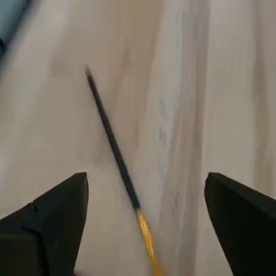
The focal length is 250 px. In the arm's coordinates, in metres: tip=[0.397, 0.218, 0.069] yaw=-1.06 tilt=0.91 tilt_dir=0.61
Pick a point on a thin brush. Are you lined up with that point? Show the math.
Thin brush: pixel (118, 157)
Spot straight below the gripper: (149, 214)
Offset right in the picture ≈ -0.019 m
Offset up in the picture ≈ 0.039 m
Picture right, in the arm's axes = (cos(yaw), sin(yaw)) = (cos(-1.06), sin(-1.06)) = (0.489, -0.872)
Picture up, in the arm's axes = (-sin(yaw), cos(yaw)) = (0.872, 0.489)
Move = offset right × picture right + offset up × picture up = -0.019 × (0.489, -0.872) + 0.039 × (0.872, 0.489) = (0.025, 0.036) m
New position = tip + move = (0.397, 0.218) + (0.025, 0.036) = (0.422, 0.254) m
Distance to move = √(0.025² + 0.036²) = 0.044 m
Lined up (within 0.02 m)? 0.044 ≥ 0.02, so no
